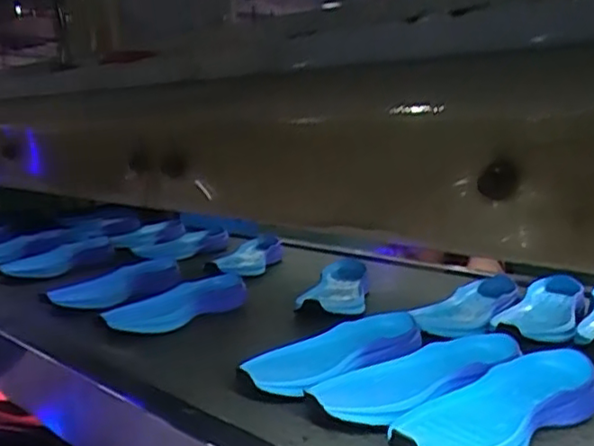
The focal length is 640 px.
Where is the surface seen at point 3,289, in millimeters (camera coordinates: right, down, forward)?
(-557, 125, 1208)

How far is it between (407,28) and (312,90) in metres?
0.06

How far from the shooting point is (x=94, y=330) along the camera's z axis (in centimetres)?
87.4

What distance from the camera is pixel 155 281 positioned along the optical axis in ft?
3.54

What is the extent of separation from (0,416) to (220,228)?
0.69 meters

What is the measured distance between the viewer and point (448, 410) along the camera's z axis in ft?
1.94

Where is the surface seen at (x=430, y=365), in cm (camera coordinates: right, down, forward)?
(14.3, 15.3, 68.2)

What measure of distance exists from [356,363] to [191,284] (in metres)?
0.40

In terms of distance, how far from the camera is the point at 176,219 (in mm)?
1742

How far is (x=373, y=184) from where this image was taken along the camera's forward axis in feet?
1.32

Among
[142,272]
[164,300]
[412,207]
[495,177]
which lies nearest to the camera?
[495,177]

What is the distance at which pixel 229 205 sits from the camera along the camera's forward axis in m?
0.38

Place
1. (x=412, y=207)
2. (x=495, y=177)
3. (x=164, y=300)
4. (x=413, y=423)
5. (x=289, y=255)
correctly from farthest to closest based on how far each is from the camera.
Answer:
1. (x=289, y=255)
2. (x=164, y=300)
3. (x=413, y=423)
4. (x=412, y=207)
5. (x=495, y=177)

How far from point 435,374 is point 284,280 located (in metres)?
0.56

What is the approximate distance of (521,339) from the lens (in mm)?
792

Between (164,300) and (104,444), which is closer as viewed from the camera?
(104,444)

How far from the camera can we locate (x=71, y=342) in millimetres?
857

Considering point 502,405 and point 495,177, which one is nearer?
point 495,177

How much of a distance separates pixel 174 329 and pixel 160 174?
1.886 ft

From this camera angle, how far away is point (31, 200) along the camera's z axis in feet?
5.16

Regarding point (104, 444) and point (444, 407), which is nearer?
point (444, 407)

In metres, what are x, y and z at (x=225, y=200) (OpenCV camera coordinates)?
(-0.042, -0.013, 0.377)

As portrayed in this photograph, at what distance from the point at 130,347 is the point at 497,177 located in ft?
2.34
